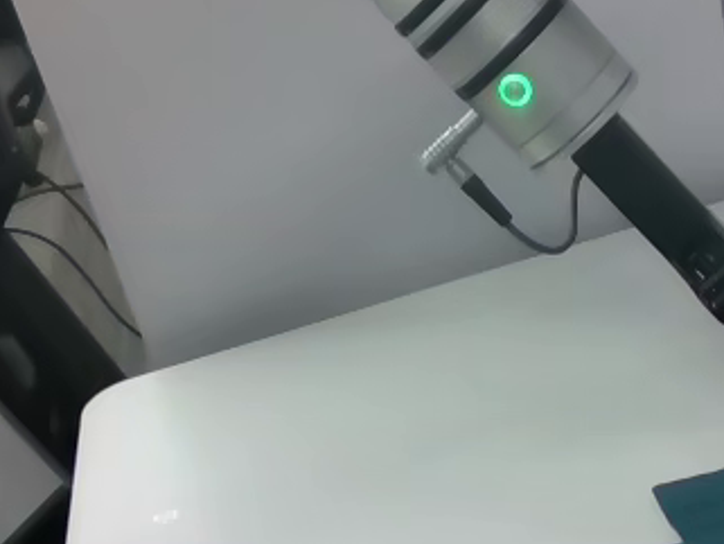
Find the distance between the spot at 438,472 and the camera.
663 millimeters
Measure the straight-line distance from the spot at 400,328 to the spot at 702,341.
189 millimeters
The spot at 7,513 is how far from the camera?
1885 millimeters
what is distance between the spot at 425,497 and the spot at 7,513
1360 millimeters
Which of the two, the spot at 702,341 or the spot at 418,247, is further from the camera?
The spot at 418,247
